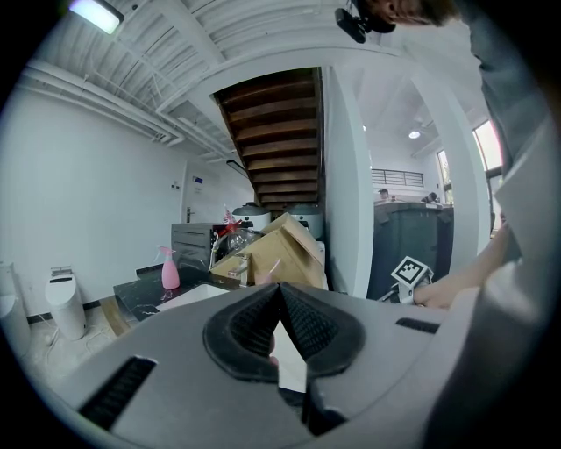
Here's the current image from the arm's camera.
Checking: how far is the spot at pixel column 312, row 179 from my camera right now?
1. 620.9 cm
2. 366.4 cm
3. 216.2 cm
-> 3
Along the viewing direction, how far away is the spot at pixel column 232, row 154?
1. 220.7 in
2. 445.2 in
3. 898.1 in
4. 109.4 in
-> 4
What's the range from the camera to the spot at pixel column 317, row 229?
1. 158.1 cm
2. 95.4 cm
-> 1
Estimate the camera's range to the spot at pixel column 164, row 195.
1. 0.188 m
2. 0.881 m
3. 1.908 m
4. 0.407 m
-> 3
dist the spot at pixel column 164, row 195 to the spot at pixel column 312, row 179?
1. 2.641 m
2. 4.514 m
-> 1
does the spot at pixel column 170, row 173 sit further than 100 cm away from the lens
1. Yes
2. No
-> 1
